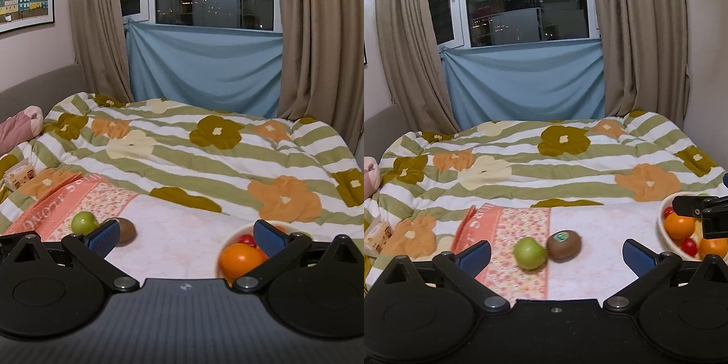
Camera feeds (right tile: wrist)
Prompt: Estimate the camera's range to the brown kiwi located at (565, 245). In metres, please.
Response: about 0.328 metres

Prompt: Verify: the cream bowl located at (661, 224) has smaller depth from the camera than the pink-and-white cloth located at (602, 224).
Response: yes

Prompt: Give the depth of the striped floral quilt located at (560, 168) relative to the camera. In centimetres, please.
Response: about 86.9 centimetres

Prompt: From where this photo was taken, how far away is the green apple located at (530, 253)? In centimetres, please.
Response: about 31.2 centimetres

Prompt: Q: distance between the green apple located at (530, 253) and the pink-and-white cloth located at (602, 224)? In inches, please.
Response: about 6.4 inches

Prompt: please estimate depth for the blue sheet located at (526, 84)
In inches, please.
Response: about 54.5 inches

